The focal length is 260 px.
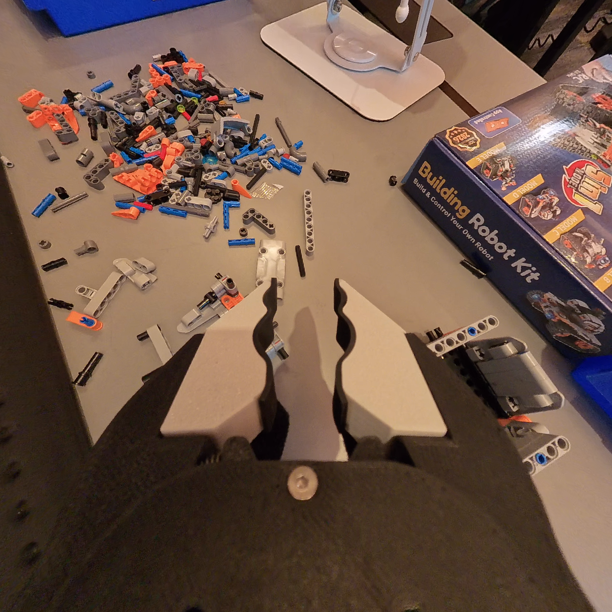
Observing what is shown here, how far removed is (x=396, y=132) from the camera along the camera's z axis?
0.31 metres

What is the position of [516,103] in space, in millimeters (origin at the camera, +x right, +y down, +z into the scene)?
(209, -201, 255)

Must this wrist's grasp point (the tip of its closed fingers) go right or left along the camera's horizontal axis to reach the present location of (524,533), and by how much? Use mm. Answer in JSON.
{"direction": "right", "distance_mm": 39}

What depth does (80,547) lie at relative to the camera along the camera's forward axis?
0.145 ft

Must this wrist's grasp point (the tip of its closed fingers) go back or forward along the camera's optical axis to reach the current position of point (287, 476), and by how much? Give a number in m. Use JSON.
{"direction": "back", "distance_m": 0.102}

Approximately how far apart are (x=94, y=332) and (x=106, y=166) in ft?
0.53

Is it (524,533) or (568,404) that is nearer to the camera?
(524,533)

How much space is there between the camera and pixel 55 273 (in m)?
0.21

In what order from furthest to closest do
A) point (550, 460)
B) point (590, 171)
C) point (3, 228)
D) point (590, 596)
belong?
1. point (590, 171)
2. point (3, 228)
3. point (590, 596)
4. point (550, 460)

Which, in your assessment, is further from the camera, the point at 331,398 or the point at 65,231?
the point at 65,231

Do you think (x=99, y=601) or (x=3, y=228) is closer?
(x=99, y=601)

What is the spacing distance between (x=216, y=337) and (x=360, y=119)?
342 millimetres

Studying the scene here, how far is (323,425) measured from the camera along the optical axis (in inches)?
7.49

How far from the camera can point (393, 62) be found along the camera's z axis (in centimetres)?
34.8

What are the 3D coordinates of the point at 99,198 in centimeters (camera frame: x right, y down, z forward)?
(-19.1, -10.0, 23.7)

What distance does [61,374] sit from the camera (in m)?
0.18

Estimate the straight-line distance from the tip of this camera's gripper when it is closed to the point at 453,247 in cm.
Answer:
18.8

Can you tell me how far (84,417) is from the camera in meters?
0.18

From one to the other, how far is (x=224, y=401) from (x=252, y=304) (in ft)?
0.16

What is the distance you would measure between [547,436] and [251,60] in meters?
0.47

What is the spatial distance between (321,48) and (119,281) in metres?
0.40

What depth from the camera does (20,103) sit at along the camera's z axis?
0.27 metres

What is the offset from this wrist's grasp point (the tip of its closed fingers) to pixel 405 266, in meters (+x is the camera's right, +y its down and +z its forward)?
(0.095, -0.023, 0.094)

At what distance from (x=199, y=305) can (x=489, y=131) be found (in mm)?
298

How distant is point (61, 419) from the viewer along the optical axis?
16.4 centimetres

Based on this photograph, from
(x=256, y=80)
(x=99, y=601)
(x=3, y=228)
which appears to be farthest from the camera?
(x=256, y=80)

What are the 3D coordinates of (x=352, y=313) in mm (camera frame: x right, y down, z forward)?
(19, 3, 104)
